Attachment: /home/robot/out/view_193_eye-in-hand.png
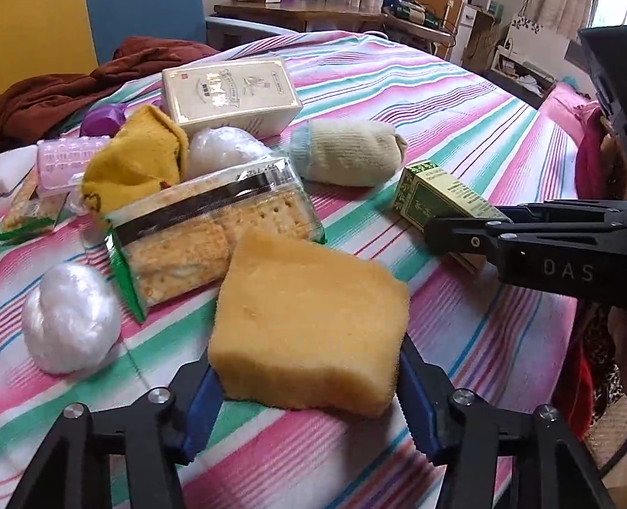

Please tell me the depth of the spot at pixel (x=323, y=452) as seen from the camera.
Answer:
4.0 inches, roughly.
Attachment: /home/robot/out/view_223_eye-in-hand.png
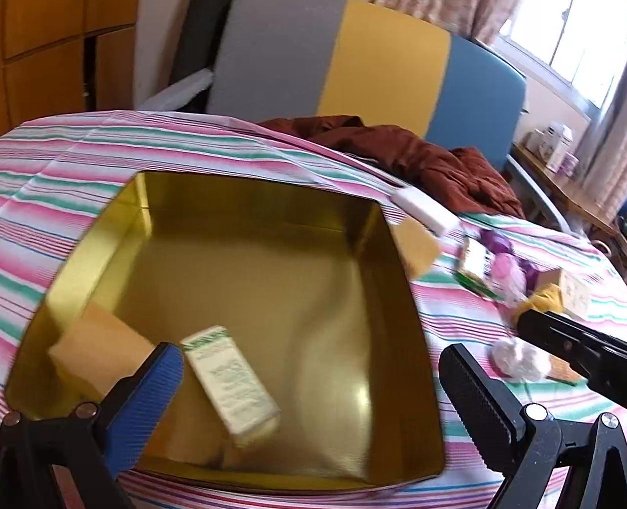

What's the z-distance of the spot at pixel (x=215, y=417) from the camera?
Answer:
Roughly 7.3 inches from the viewpoint.
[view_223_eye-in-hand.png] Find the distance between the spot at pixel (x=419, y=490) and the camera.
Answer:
I'd estimate 6.5 inches.
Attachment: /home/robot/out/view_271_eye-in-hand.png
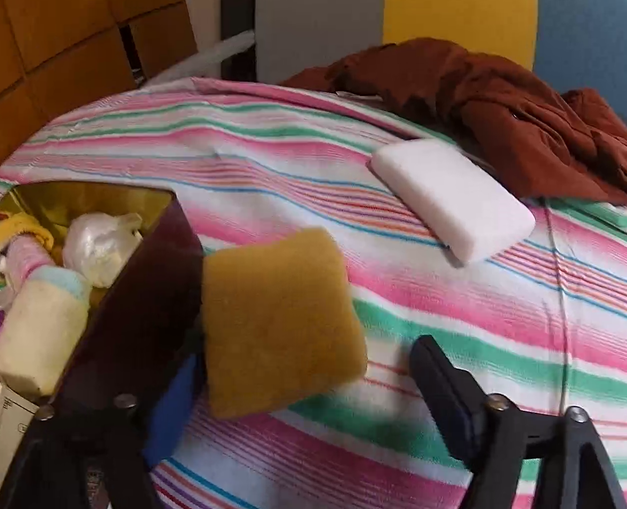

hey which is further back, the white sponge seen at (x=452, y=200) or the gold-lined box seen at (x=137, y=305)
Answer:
The farther one is the white sponge.
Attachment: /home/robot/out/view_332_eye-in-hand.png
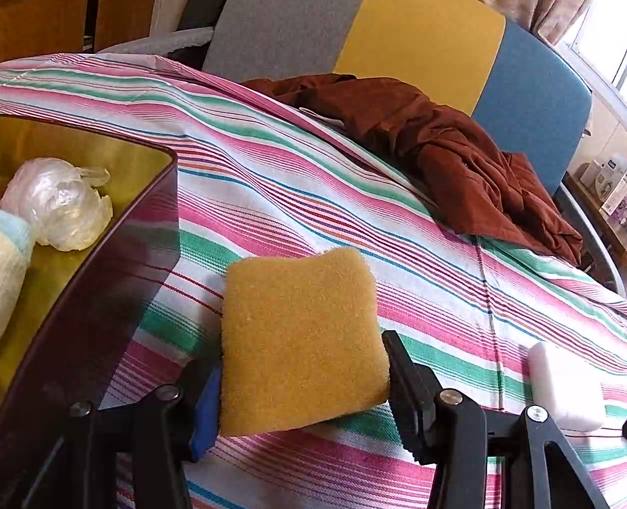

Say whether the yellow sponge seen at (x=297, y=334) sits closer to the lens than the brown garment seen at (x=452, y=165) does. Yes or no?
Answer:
Yes.
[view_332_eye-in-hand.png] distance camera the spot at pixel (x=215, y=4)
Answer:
The camera is 27.4 inches from the spot at pixel (x=215, y=4).
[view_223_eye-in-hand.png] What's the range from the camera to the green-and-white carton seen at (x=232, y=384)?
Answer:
It's 6.6 inches away.
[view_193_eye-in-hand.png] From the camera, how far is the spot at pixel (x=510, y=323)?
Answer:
That's 5.8 inches.
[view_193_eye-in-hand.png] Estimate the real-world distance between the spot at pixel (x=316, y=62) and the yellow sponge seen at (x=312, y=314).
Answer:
Best guess: 17.0 inches.
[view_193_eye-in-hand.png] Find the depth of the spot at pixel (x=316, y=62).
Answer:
The depth is 15.9 inches.
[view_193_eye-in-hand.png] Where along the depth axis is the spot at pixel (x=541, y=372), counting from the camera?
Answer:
Maybe 5.0 inches.
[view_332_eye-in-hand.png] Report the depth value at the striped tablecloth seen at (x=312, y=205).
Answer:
Roughly 7.8 inches.
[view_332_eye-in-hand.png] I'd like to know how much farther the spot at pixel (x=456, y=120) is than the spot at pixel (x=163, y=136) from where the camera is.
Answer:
Close to 1.5 inches.
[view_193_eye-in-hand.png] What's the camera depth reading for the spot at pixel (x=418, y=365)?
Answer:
I'd estimate 3.7 inches.
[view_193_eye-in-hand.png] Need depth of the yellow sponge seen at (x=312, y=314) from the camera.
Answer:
Close to 4.2 inches.
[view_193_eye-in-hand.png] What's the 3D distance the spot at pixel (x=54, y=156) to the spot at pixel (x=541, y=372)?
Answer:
~12.8 inches
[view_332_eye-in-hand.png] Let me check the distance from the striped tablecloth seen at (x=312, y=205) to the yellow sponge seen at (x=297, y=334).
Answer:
It's about 4.5 inches.
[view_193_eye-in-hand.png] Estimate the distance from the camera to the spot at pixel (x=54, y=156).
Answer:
5.5 inches or so.
